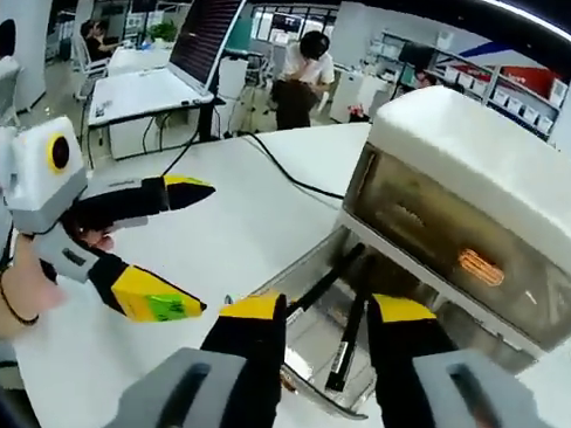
- the open laptop at (210, 29) depth estimate: 416 mm.
- the surface at (507, 52) depth estimate: 2344 mm.
- the surface at (339, 87) depth estimate: 3047 mm.
- the surface at (246, 218) depth estimate: 386 mm.
- the surface at (479, 263) depth estimate: 112 mm.
- the surface at (338, 266) depth estimate: 222 mm.
